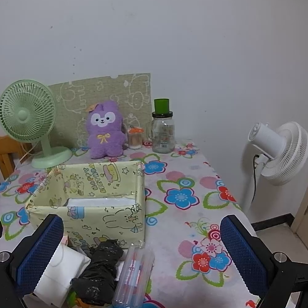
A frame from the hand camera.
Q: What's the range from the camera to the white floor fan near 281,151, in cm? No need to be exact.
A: 61cm
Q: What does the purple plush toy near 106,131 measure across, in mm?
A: 126mm
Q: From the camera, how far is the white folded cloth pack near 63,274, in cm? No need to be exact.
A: 20cm
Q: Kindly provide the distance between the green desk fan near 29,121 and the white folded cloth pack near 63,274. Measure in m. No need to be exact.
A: 0.48m
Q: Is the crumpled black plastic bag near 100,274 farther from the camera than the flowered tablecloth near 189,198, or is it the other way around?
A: The flowered tablecloth
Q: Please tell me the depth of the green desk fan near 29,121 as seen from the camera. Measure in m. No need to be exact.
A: 0.51m
